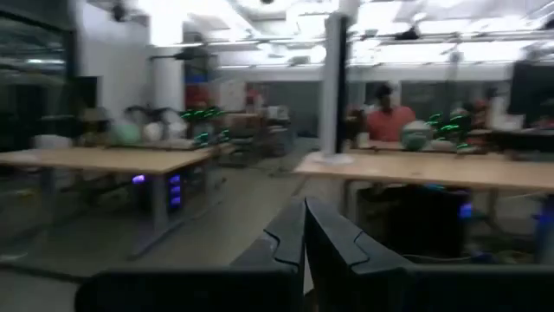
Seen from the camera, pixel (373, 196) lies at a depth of 6.7 feet.
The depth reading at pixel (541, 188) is 4.2 feet.
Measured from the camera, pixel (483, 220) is 8.5 feet away.
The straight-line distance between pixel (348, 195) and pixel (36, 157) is 8.4 feet.
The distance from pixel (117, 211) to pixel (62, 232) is 1.7 feet.
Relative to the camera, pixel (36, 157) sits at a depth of 7.7 feet.
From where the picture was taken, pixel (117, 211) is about 9.6 feet away.
